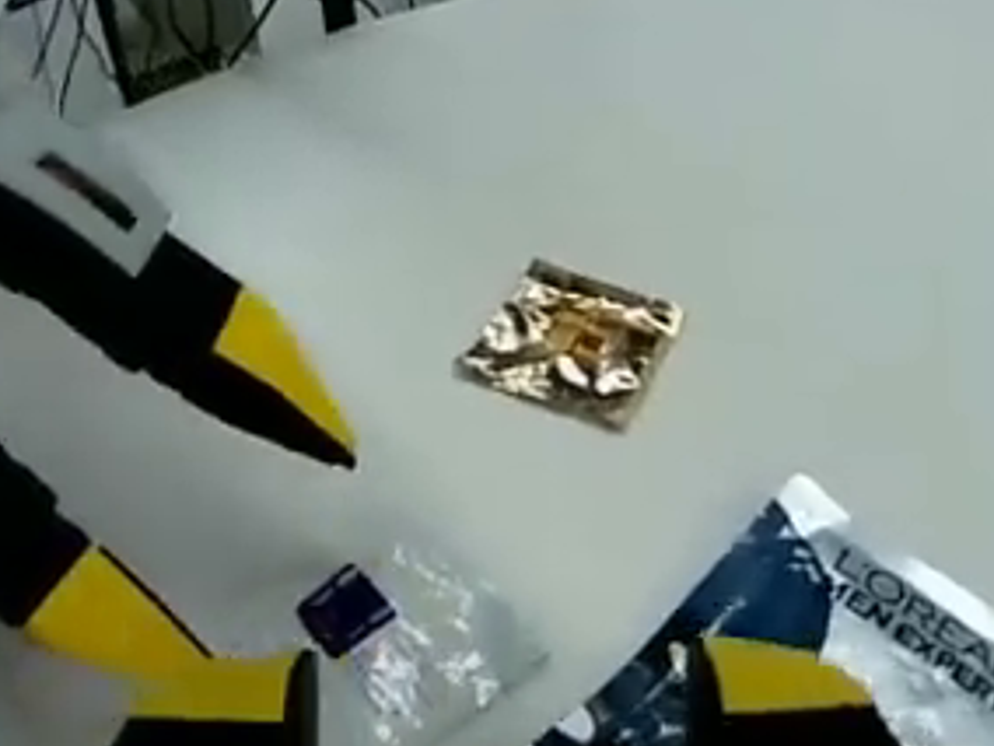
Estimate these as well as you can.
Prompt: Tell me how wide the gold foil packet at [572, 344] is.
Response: Somewhere near 64 mm.

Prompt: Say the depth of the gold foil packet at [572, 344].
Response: About 261 mm.

